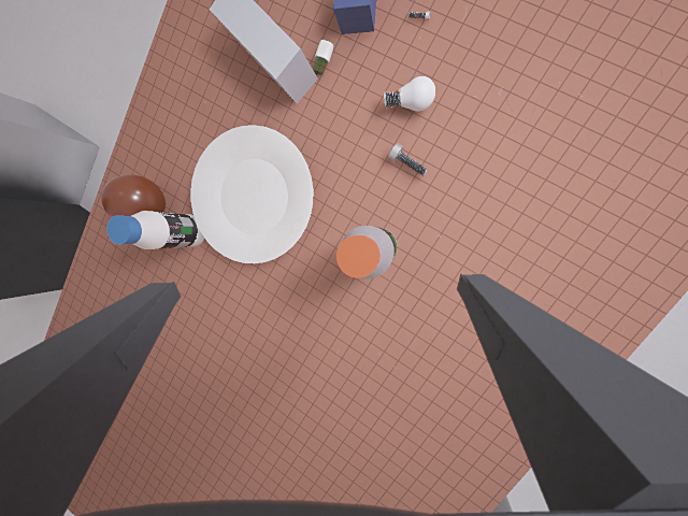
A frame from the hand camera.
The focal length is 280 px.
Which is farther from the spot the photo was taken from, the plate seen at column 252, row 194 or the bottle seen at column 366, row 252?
the plate
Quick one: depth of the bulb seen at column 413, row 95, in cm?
approx. 27.8 cm
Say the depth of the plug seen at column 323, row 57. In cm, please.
approx. 31.1 cm
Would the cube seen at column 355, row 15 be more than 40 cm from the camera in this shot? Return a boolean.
false
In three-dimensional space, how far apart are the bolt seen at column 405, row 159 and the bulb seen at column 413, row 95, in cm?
approx. 6.1 cm
